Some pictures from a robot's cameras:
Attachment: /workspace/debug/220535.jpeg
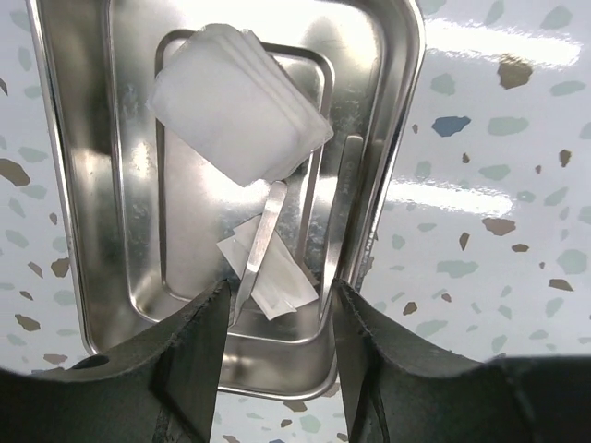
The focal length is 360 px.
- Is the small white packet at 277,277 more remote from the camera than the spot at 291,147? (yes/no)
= yes
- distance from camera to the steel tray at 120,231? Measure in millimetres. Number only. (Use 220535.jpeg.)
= 232
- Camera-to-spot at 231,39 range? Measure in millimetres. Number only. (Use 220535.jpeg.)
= 172
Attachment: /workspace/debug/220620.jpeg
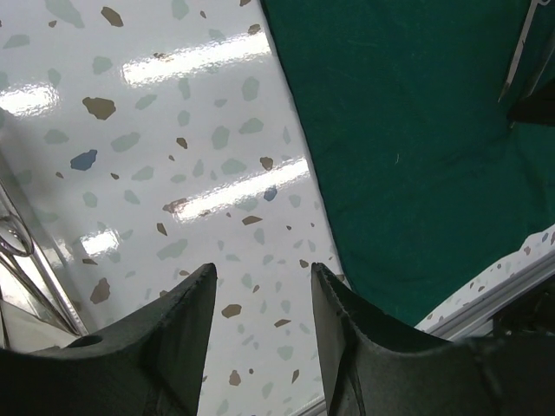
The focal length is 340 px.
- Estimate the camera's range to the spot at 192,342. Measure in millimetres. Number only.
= 104
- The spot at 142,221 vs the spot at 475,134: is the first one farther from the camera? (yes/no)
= no
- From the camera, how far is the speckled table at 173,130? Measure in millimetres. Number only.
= 253
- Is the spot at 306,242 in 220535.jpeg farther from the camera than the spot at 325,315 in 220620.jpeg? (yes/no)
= yes
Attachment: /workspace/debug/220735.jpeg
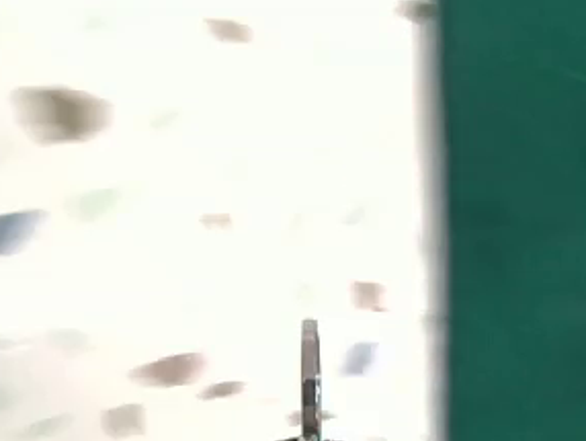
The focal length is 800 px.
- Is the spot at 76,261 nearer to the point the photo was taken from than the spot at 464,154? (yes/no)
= yes
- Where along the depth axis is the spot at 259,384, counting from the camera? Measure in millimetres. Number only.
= 286
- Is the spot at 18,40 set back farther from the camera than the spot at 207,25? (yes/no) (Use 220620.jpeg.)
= no
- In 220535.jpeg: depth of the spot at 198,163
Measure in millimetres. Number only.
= 212
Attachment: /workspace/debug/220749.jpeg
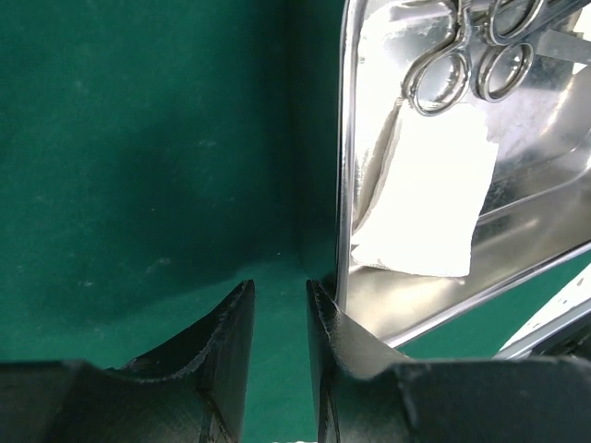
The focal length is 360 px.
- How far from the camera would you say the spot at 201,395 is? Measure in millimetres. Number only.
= 62
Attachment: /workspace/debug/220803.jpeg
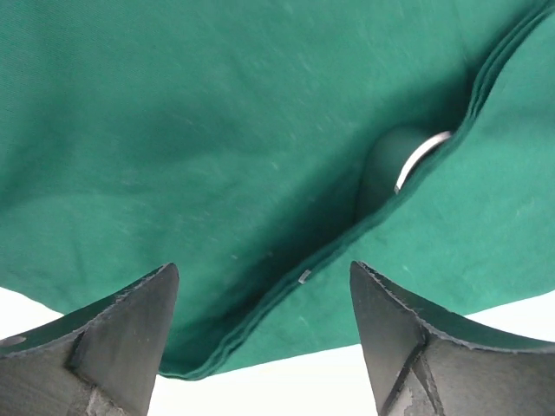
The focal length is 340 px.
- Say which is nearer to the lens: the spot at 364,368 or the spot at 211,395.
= spot at 211,395
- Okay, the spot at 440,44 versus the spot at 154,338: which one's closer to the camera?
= spot at 154,338
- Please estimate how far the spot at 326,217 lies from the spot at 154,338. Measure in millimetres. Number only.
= 152
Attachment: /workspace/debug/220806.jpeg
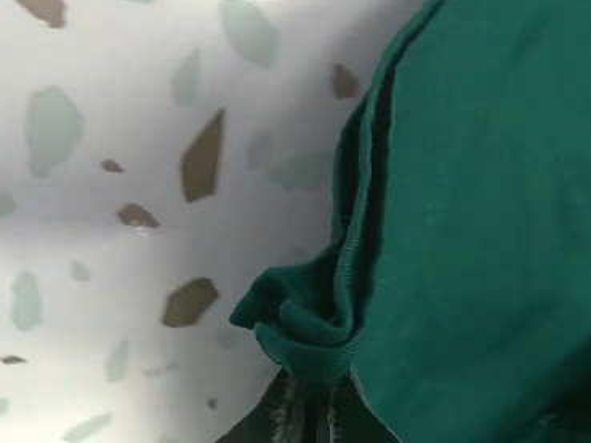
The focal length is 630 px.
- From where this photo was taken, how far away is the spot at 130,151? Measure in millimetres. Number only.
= 163
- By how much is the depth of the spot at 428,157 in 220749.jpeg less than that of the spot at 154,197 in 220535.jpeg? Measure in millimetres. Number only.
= 65
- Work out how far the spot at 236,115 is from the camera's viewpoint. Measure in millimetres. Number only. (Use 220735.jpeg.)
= 260
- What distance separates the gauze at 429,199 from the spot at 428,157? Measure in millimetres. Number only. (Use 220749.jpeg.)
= 21
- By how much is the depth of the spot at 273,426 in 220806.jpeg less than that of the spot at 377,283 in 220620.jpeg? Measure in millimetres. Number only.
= 284
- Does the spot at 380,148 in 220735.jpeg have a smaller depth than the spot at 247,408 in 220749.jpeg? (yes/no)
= no
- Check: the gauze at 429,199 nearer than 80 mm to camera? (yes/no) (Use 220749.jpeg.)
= no
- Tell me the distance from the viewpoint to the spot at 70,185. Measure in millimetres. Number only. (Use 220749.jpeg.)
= 106
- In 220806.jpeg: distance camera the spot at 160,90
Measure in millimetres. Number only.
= 160
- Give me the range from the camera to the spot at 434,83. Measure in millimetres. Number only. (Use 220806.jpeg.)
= 190
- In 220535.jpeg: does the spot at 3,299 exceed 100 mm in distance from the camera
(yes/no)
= yes
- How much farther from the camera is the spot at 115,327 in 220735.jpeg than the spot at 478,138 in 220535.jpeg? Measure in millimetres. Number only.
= 54
